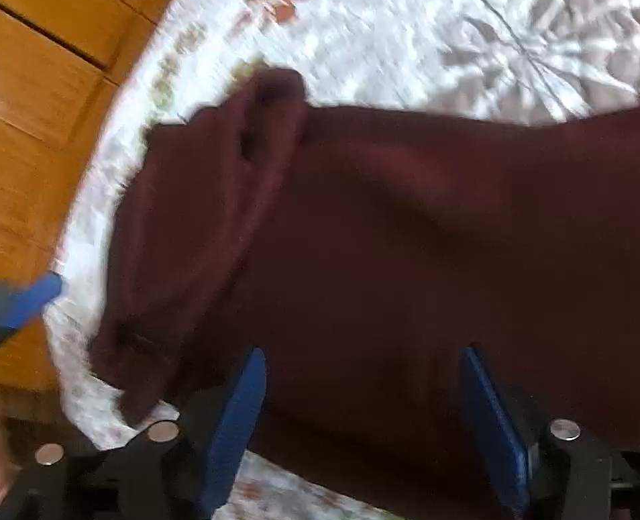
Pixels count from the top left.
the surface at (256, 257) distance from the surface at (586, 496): 19 cm.
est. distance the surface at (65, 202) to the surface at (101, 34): 78 cm.
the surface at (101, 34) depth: 148 cm.
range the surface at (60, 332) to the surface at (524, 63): 61 cm.
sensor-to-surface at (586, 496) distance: 5 cm.
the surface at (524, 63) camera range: 17 cm.
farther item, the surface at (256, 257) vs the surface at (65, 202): The surface at (65, 202).
